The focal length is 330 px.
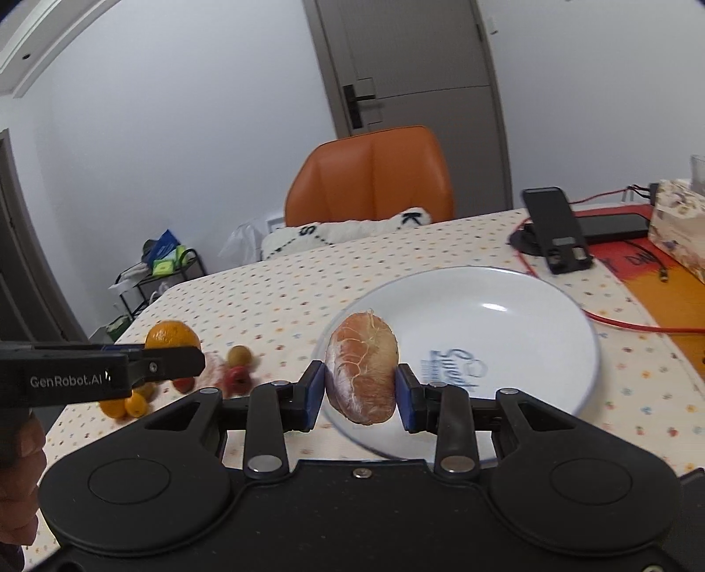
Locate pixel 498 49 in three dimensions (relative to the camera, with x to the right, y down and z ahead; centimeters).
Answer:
(66.6, -118.3, 118.5)

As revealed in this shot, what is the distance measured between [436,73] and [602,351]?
5.392 ft

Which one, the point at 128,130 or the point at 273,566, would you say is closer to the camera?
the point at 273,566

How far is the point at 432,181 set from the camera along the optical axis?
0.692m

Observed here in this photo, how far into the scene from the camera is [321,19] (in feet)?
4.016

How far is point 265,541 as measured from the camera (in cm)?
3.7

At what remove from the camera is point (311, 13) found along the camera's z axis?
1203 millimetres

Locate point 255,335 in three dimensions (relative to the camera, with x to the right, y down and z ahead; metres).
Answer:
(-0.121, 0.051, 0.357)

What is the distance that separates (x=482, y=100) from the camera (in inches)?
56.20

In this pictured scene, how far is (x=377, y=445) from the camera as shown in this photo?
0.547 ft

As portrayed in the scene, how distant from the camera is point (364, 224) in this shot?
78.0cm

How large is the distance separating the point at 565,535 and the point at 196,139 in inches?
78.31

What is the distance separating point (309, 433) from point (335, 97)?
1.627 meters

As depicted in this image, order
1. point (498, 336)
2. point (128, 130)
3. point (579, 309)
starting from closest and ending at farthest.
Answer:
point (579, 309)
point (498, 336)
point (128, 130)

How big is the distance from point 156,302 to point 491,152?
168.3cm

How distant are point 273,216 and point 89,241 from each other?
1524 mm

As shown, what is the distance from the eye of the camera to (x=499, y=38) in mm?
1122

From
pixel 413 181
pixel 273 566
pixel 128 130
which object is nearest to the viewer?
pixel 273 566

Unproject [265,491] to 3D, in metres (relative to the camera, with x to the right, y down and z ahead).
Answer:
(-0.017, 0.036, 0.049)

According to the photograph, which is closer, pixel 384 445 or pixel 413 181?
pixel 384 445

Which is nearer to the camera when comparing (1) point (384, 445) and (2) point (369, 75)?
(1) point (384, 445)

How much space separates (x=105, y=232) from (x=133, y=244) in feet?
0.948

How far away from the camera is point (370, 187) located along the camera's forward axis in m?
0.841
